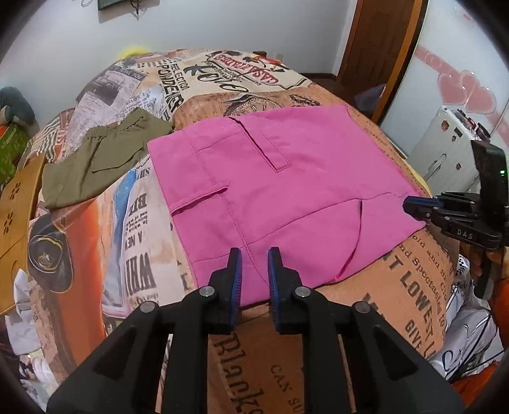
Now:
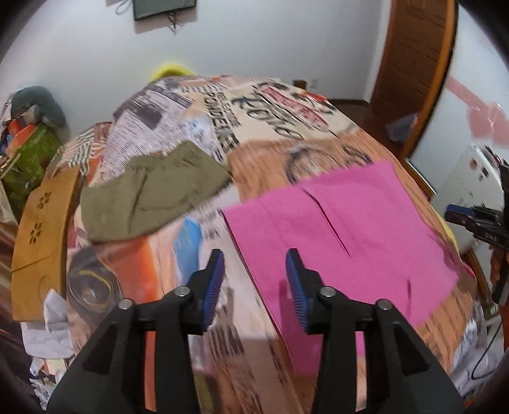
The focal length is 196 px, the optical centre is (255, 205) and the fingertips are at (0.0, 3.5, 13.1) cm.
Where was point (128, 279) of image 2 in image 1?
[76, 237]
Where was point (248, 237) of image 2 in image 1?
[165, 160]
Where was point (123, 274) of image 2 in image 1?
[72, 233]
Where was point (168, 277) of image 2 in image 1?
[106, 225]
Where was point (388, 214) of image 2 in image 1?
[335, 144]
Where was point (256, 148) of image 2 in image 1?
[198, 101]
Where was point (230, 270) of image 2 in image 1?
[150, 198]
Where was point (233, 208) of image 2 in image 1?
[155, 139]
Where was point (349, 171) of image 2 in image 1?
[290, 109]
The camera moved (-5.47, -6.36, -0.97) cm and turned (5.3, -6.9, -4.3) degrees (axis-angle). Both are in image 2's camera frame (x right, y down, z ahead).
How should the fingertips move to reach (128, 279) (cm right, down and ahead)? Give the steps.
In image 1: (76, 237)
Lens distortion: too large to triangulate
Depth by eye ≈ 22.9 cm
Right of the camera ≈ -18.6 cm
Down from the camera ≈ 11.0 cm
Offset = (right, down, depth) - fingertips = (-18.6, 11.0, 22.9) - (0.0, 3.5, 13.1) = (-18.6, 7.5, 9.8) cm
Between the fingers? no
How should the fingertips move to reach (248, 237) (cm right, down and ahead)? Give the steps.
In image 1: (165, 160)
Lens distortion: too large to triangulate
Depth by eye ≈ 19.7 cm
Right of the camera = (x - centre x) * depth / focal length = (248 - 255) * 19.7 / 196 = -0.7 cm
Down from the camera = (y - centre y) * depth / focal length = (237 - 205) * 19.7 / 196 = 3.2 cm
Offset = (right, down, depth) - fingertips = (-0.7, 3.2, 19.7) - (0.0, 3.5, 13.1) = (-0.7, -0.3, 6.6) cm
Between the fingers? no
